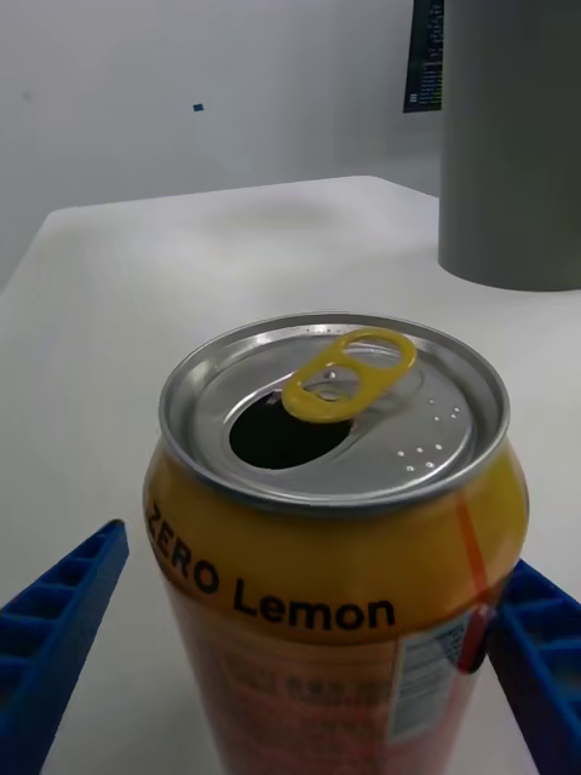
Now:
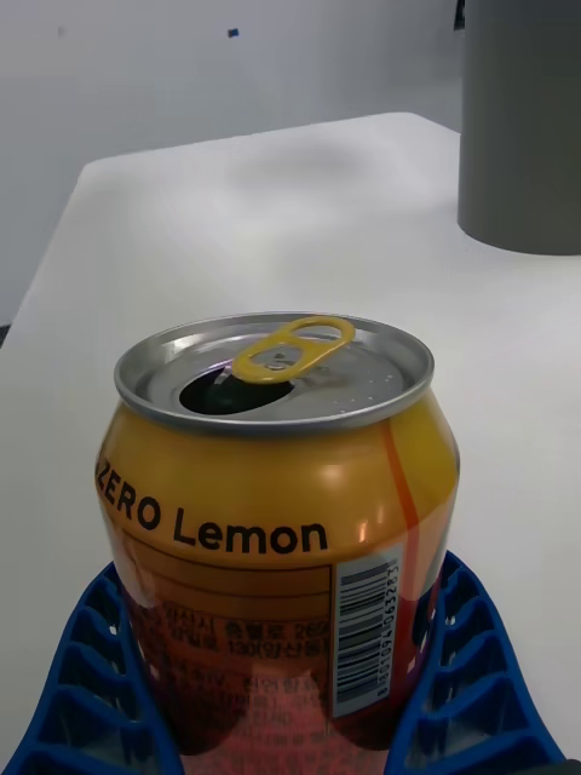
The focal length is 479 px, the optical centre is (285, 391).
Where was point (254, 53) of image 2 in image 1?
[219, 126]
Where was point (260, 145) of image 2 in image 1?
[231, 200]
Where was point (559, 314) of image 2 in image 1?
[559, 342]
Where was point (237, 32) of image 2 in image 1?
[202, 107]
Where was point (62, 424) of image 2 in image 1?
[25, 461]
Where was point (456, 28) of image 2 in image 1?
[406, 111]
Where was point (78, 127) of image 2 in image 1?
[41, 187]
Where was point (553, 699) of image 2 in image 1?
out of view
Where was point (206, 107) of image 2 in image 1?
[171, 172]
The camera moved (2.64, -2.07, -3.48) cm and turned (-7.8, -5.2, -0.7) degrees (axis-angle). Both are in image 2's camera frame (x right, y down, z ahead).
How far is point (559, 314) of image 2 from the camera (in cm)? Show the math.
Same point in image 1: (559, 342)
Lens distortion: small
With the camera's turn undone = (559, 342) rotated by (7.8, 5.2, 0.7) degrees = (629, 274)
Disparity in x = 629 - 559 = 70 px
Pixels from centre = 629 - 285 = 344 px
Depth = (focal length × move right - pixels from centre × move ahead) / disparity = (479 × 2.64 - 344 × (-3.48)) / 70 = (1264.56 - (-1197.12)) / 70 = 2461.68 / 70 = 35.2 cm
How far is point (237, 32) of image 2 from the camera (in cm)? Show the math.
Same point in image 1: (202, 107)
Lens distortion: too large to triangulate
Estimated depth ≈ 134.6 cm
